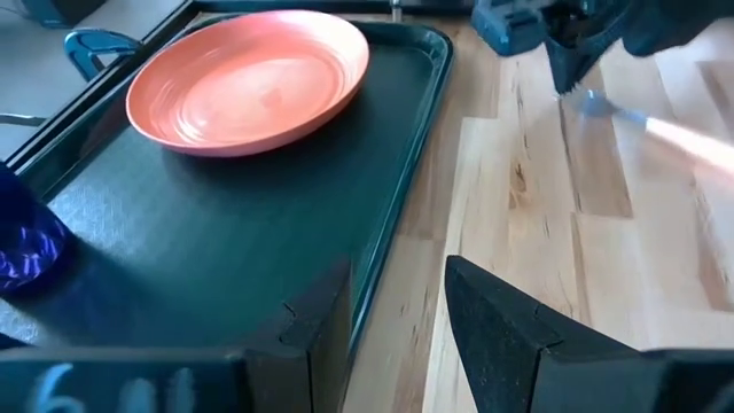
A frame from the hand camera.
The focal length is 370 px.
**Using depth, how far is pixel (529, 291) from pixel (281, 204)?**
20.0 cm

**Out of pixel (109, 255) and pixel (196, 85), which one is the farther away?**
pixel (196, 85)

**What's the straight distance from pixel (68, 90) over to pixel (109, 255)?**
258.2 cm

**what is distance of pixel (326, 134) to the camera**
36.3 cm

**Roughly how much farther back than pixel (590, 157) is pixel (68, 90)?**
188.0 cm

